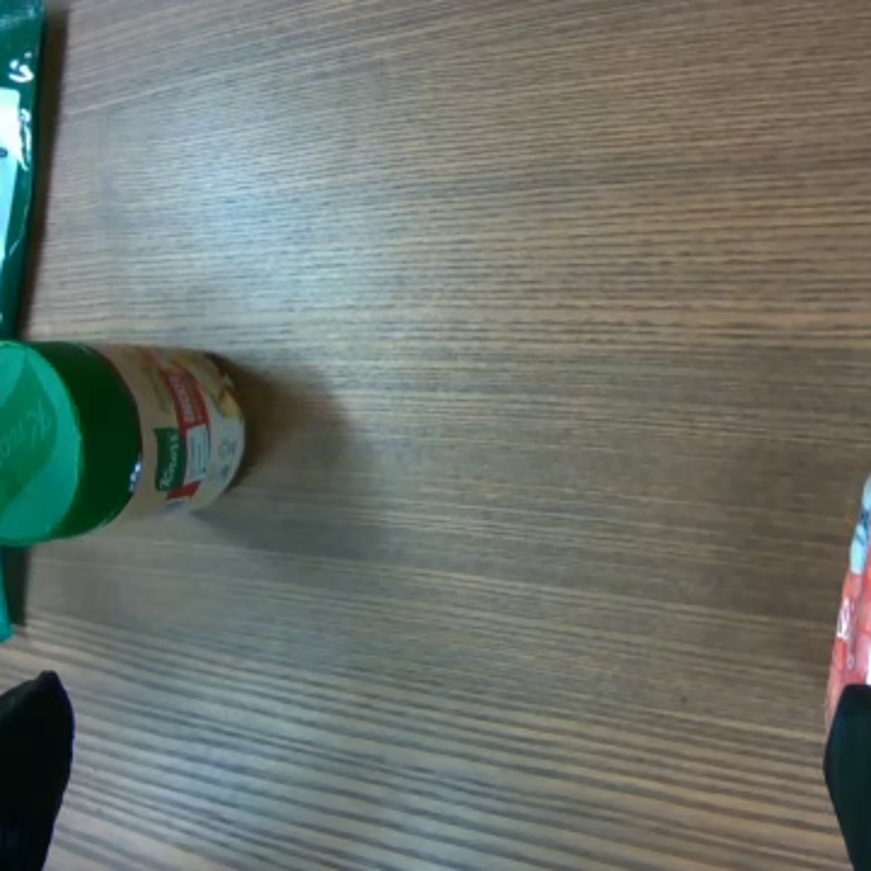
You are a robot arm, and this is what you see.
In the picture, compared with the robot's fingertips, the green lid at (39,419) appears higher.
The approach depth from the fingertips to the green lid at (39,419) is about 14.8 cm.
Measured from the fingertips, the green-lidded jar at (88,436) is 18.2 cm away.
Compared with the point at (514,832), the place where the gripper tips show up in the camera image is higher.
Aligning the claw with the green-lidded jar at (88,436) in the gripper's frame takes 11.0 cm left and 2.8 cm down.
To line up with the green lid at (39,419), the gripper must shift left.
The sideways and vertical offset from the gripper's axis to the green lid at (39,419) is 12.7 cm left and 2.5 cm down.
